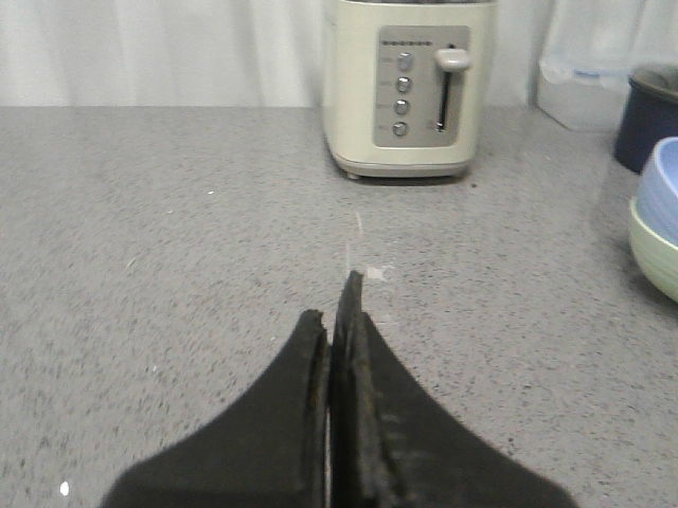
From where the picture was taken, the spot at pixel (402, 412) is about 0.078 m away.
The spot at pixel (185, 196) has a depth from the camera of 0.503 m.
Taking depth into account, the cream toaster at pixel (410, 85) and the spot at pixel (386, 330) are 0.241 m apart.
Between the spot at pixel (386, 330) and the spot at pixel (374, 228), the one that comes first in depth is the spot at pixel (386, 330).
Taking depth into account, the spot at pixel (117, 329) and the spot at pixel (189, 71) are 0.484 m apart.
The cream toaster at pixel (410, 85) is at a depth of 0.473 m.
